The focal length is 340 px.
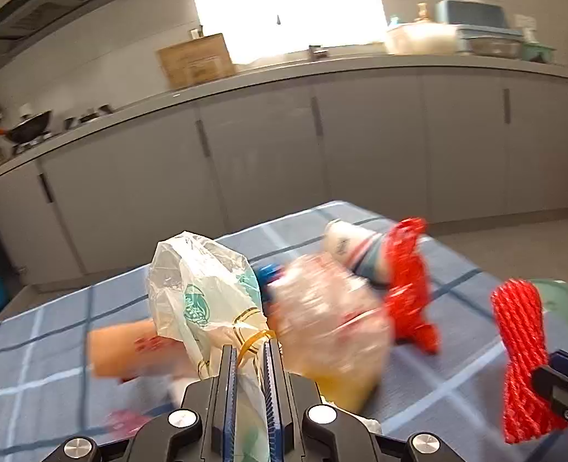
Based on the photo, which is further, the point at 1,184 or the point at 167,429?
the point at 1,184

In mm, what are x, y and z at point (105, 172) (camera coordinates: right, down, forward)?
(-752, -266, 1293)

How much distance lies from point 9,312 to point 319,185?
173.6cm

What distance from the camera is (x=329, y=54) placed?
1.569 m

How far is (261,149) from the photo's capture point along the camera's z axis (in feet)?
4.140

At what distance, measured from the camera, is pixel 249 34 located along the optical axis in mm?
1545

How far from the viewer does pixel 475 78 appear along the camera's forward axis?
1.099 metres

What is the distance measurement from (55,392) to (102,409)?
85 millimetres

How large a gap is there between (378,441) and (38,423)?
1.219 feet

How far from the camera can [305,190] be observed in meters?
1.332

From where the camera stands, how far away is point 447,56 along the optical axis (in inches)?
41.93

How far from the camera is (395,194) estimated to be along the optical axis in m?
1.328

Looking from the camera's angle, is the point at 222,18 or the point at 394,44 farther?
the point at 222,18

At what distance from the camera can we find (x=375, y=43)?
154.6 centimetres

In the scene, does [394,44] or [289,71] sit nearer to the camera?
[289,71]

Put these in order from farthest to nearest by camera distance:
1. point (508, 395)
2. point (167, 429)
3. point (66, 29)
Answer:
point (66, 29) → point (508, 395) → point (167, 429)

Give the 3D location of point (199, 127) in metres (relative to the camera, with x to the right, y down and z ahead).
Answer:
(-0.313, -0.399, 1.225)

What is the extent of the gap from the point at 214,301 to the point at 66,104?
7.032ft

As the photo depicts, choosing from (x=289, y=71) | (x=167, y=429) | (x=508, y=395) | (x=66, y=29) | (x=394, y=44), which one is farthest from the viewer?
(x=66, y=29)

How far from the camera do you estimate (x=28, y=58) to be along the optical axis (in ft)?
4.947

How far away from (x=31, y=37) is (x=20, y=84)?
340 millimetres

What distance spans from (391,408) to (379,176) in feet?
3.793

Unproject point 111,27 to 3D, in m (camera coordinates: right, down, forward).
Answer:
(-0.918, -1.190, 1.490)
